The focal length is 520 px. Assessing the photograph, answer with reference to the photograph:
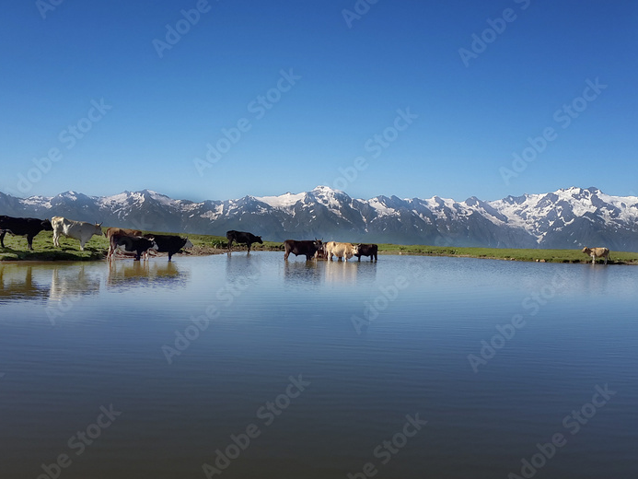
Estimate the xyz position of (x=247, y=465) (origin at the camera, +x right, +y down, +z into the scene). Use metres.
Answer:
(-0.83, 2.62, 5.96)

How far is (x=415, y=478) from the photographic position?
231 inches

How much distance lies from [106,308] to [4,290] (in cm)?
608

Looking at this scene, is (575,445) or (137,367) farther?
(137,367)

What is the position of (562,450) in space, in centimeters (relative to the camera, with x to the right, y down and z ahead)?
(315, 275, 685)

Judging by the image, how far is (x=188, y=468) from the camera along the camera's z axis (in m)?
5.77

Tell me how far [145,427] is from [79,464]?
1.12 metres

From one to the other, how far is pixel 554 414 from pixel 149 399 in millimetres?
6302

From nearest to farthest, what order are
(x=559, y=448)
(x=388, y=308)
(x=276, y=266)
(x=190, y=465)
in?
(x=190, y=465), (x=559, y=448), (x=388, y=308), (x=276, y=266)

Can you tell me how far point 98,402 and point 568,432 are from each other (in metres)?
6.89

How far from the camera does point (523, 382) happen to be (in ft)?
32.7

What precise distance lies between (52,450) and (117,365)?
150 inches

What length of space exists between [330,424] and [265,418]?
3.06 feet

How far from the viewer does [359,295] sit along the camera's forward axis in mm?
23364

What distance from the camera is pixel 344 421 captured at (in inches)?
294

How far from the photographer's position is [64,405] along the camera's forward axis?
24.5 ft

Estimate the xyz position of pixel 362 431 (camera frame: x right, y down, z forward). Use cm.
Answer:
(58, 262, 709)

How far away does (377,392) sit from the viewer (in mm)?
8879

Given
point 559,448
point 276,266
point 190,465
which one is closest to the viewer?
point 190,465

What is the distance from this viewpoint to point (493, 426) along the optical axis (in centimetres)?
752

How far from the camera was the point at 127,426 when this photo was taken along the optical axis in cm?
680

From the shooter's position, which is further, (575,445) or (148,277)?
(148,277)

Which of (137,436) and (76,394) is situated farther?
(76,394)
